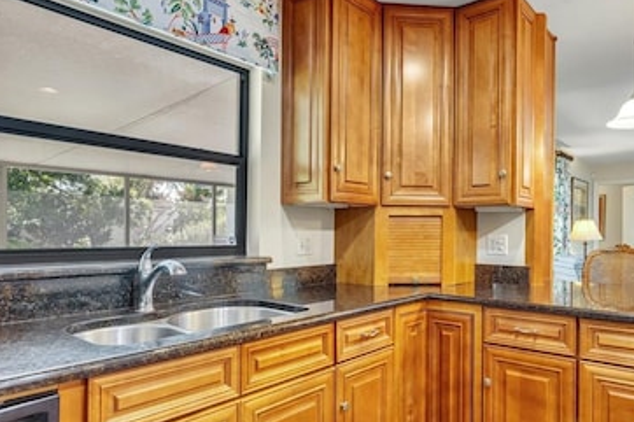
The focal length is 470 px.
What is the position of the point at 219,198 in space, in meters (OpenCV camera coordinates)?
(-0.47, -0.05, 2.38)

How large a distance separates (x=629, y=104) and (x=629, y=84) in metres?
1.54

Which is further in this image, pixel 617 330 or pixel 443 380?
pixel 443 380

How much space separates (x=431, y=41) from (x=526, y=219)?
110 cm

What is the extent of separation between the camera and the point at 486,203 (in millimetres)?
2378

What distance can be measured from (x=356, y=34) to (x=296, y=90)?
0.41 m

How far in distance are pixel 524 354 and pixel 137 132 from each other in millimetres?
1900

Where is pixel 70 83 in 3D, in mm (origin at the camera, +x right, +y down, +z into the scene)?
(-948, -492, 1953)

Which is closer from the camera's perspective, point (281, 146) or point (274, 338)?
point (274, 338)

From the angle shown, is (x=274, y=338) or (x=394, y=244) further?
(x=394, y=244)

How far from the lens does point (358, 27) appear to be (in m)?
2.39

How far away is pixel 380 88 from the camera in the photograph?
2486mm

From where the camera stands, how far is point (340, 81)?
2.31m

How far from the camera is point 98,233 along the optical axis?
6.51 ft

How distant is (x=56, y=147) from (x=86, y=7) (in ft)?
1.74

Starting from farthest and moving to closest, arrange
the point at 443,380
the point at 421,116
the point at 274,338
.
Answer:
the point at 421,116 > the point at 443,380 > the point at 274,338

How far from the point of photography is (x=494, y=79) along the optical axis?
238 cm

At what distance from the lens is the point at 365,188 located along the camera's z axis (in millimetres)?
2392

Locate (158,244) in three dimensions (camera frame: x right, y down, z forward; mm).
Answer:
(-678, 150, 2107)

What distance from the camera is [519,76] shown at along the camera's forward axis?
2314 millimetres

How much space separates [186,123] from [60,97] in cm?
56

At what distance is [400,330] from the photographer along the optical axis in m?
2.04

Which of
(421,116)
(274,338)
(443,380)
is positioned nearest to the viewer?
(274,338)
